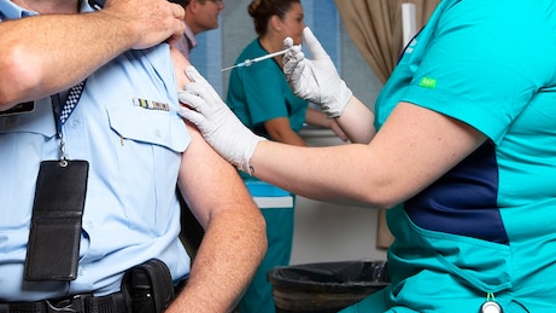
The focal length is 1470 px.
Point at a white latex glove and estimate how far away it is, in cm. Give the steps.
Pixel: (217, 121)
Edges: (185, 70), (251, 172)
Span in pixels = sqrt((251 - 185)**2 + (172 - 70)**2) = 121 px
Real span ~ 19.6 cm
Depth = focal length * real span / span in pixels = 1470 * 19.6 / 121 = 238.1 cm
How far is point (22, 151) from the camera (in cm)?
222.0
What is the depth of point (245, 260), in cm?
224.2
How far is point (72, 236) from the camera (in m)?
2.137
